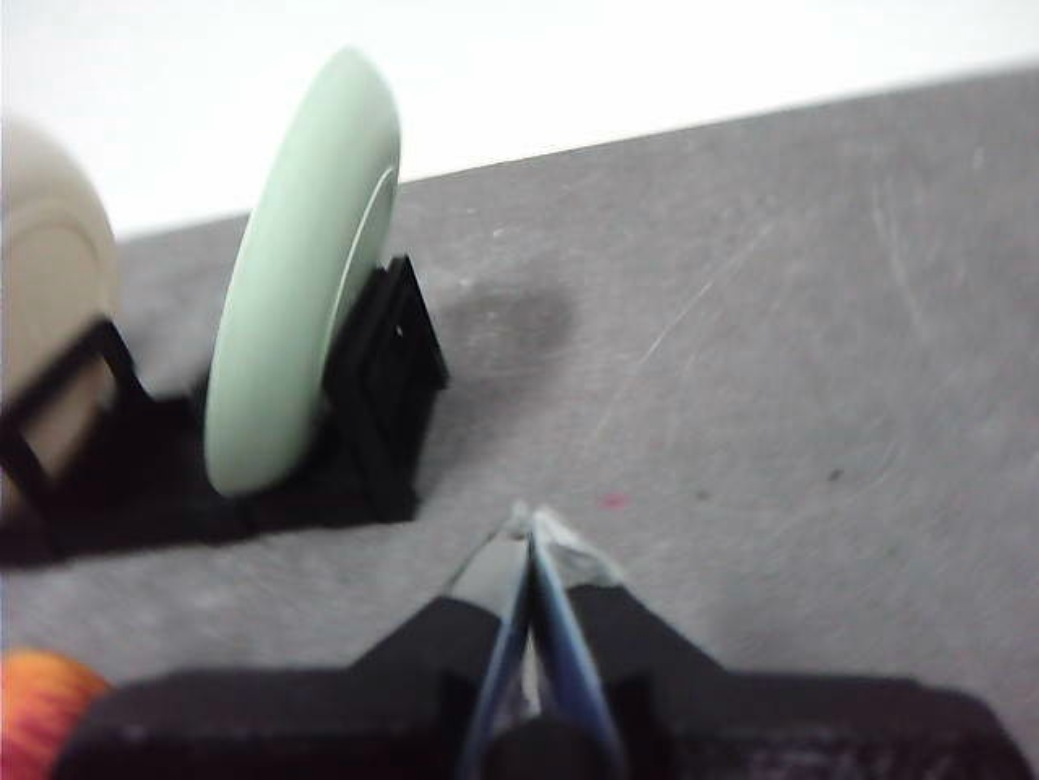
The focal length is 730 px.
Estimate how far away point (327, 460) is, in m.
0.323
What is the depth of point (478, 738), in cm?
5.9
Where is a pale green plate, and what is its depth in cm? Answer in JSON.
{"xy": [312, 244], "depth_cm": 25.5}
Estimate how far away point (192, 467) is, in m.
0.396
